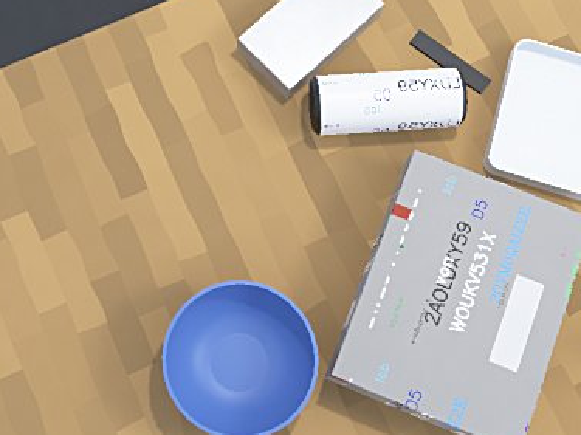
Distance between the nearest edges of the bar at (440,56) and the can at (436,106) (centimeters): 1.3
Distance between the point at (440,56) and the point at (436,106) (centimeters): 8.0
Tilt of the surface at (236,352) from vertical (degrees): 90
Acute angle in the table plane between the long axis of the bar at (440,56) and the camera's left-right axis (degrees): 38
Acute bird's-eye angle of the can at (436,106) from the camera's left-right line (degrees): 5
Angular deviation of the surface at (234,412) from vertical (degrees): 46
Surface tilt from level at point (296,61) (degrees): 0
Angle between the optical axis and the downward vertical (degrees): 13
